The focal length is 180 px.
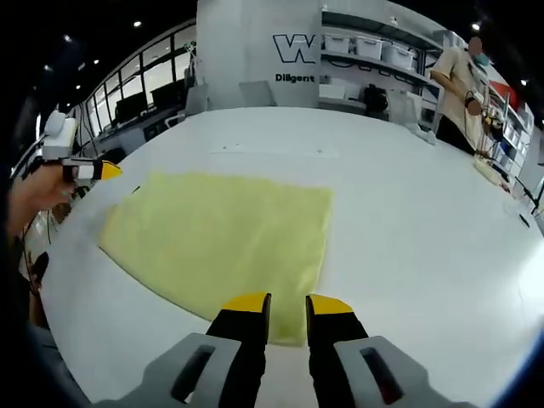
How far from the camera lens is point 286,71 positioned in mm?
1882

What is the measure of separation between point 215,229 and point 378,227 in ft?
0.69

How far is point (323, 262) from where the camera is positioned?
0.592 ft

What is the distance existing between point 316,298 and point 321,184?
21.5 centimetres

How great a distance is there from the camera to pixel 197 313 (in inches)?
5.32

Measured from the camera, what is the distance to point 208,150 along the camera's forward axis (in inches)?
16.04

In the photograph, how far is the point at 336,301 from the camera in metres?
0.09

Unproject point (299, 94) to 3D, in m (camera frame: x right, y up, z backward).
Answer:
(0.233, 1.633, -2.087)

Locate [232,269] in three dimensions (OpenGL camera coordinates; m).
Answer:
(-0.050, -0.057, -0.165)

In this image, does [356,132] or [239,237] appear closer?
[239,237]

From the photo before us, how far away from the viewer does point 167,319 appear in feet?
0.41

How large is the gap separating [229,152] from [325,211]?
27.2cm

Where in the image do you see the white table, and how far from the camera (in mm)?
(408, 212), 234 mm

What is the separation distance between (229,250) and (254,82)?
2.01 meters

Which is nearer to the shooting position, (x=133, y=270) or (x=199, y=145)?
(x=133, y=270)

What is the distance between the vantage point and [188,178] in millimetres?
295

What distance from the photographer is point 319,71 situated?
1365 mm

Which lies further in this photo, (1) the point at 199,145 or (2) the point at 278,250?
(1) the point at 199,145
